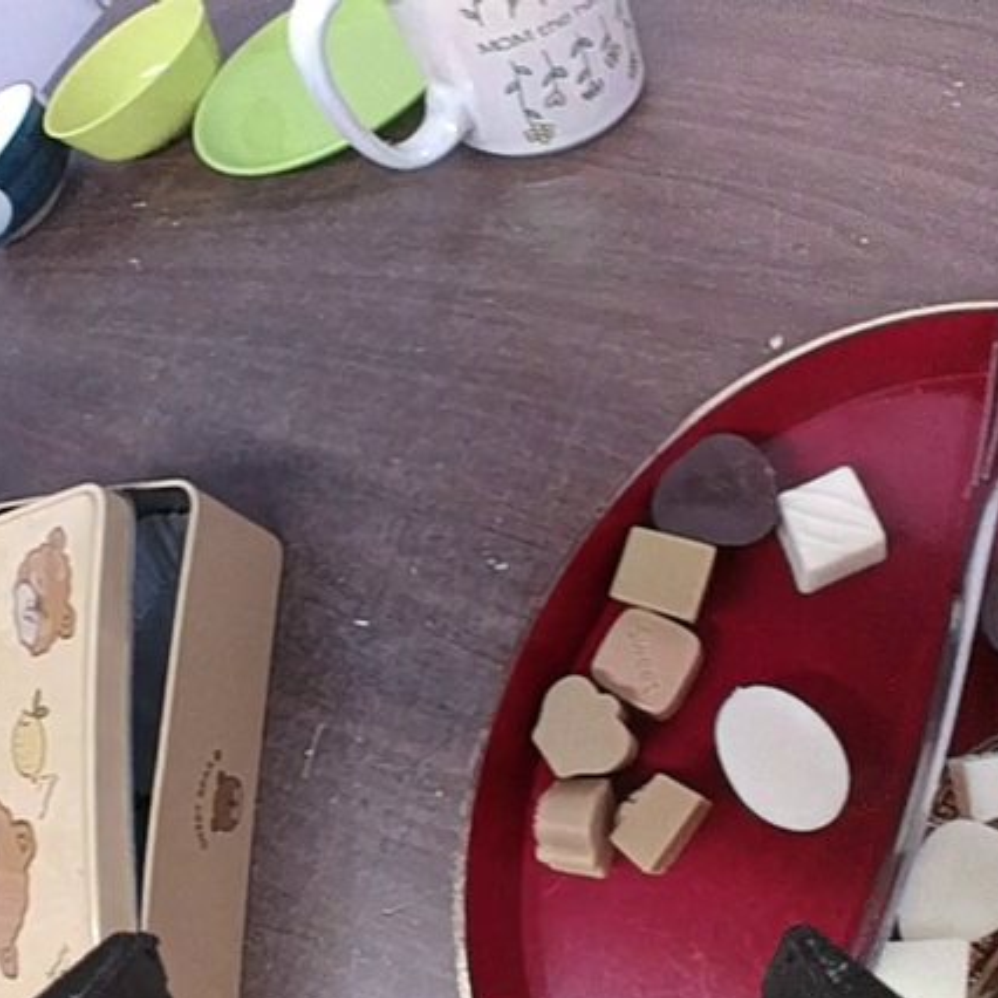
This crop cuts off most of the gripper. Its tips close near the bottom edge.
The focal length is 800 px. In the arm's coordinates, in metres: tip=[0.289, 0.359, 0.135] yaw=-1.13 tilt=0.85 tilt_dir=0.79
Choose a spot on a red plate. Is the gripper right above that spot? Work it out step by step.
Red plate: at (614, 985)
Spot straight below the gripper: (623, 910)
Gap right in the picture ≈ -0.004 m
Gap up in the picture ≈ -0.022 m
Picture right, in the arm's axes = (cos(yaw), sin(yaw)) = (cos(-1.13), sin(-1.13)) = (0.427, -0.904)
Picture up, in the arm's axes = (-sin(yaw), cos(yaw)) = (0.904, 0.427)
Move = gap right × picture right + gap up × picture up = -0.004 × (0.427, -0.904) + (-0.022) × (0.904, 0.427) = (-0.022, -0.006) m
Goal = tip + move = (0.289, 0.359) + (-0.022, -0.006) = (0.267, 0.353) m
Distance to move = √((-0.022)² + (-0.006)²) = 0.023 m
Lined up (within 0.02 m)? 0.023 ≥ 0.02, so no
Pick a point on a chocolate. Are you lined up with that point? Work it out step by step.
Chocolate: at (713, 497)
Spot straight below the gripper: (623, 910)
Gap right in the picture ≈ 0.035 m
Gap up in the picture ≈ 0.104 m
Picture right, in the arm's axes = (cos(yaw), sin(yaw)) = (cos(-1.13), sin(-1.13)) = (0.427, -0.904)
Picture up, in the arm's axes = (-sin(yaw), cos(yaw)) = (0.904, 0.427)
Move = gap right × picture right + gap up × picture up = 0.035 × (0.427, -0.904) + 0.104 × (0.904, 0.427) = (0.109, 0.013) m
Goal = tip + move = (0.289, 0.359) + (0.109, 0.013) = (0.398, 0.372) m
Distance to move = √(0.109² + 0.013²) = 0.110 m
Lined up (within 0.02 m)? 0.110 ≥ 0.02, so no
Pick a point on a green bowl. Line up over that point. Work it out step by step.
Green bowl: at (115, 115)
Spot straight below the gripper: (623, 910)
Gap right in the picture ≈ -0.206 m
Gap up in the picture ≈ 0.356 m
Picture right, in the arm's axes = (cos(yaw), sin(yaw)) = (cos(-1.13), sin(-1.13)) = (0.427, -0.904)
Picture up, in the arm's axes = (-sin(yaw), cos(yaw)) = (0.904, 0.427)
Move = gap right × picture right + gap up × picture up = -0.206 × (0.427, -0.904) + 0.356 × (0.904, 0.427) = (0.234, 0.338) m
Goal = tip + move = (0.289, 0.359) + (0.234, 0.338) = (0.523, 0.697) m
Distance to move = √(0.234² + 0.338²) = 0.411 m
Lined up before the move (within 0.02 m)? 0.411 ≥ 0.02, so no
